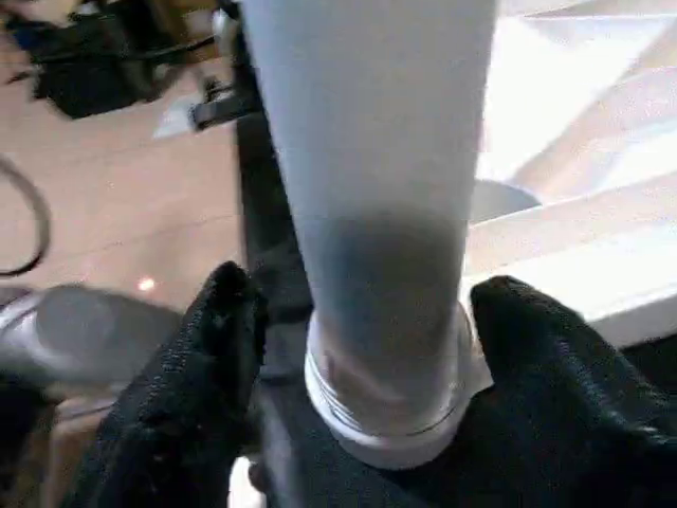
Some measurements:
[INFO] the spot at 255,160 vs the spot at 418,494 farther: The spot at 255,160.
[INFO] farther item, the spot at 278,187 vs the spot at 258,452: The spot at 278,187.
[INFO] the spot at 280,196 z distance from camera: 282 millimeters.
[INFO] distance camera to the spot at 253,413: 181 millimeters.
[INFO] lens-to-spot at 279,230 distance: 259 millimeters.
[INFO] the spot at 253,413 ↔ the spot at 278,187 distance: 158 millimeters.
